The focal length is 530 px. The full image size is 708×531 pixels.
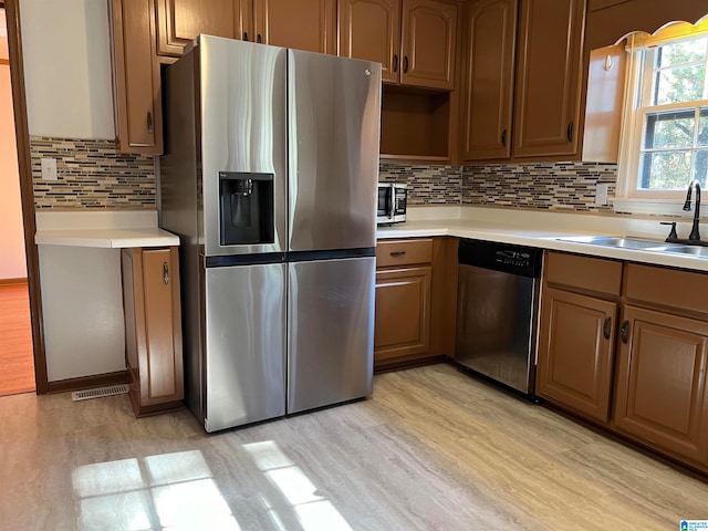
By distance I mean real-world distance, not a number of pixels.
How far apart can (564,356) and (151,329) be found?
1952mm

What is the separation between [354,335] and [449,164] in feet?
4.88

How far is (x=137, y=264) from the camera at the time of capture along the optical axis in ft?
7.90

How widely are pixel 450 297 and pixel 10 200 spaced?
4634 mm

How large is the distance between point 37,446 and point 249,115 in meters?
1.67

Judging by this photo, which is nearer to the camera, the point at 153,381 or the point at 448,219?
the point at 153,381

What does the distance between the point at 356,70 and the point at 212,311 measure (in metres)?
1.28

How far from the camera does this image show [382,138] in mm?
3602

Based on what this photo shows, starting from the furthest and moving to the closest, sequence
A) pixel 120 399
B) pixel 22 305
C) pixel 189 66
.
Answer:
1. pixel 22 305
2. pixel 120 399
3. pixel 189 66

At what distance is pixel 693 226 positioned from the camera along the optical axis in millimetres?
2512

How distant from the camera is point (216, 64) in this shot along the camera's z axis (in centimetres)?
215

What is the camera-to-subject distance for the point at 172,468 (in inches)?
83.2

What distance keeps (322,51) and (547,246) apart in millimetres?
1595

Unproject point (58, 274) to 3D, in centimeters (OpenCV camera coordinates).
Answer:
(-156, 5, 280)

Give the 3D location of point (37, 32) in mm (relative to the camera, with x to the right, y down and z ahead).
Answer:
(-1550, -1139, 2605)

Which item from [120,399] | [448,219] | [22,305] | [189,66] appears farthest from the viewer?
[22,305]

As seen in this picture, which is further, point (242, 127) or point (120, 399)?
point (120, 399)

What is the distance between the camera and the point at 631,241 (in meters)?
2.72

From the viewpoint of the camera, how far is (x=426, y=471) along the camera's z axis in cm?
212

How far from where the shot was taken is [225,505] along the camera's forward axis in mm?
1885

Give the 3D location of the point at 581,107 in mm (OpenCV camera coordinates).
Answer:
(1173, -813, 2748)

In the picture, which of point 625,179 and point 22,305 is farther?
point 22,305

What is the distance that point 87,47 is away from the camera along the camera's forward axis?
2.71 meters
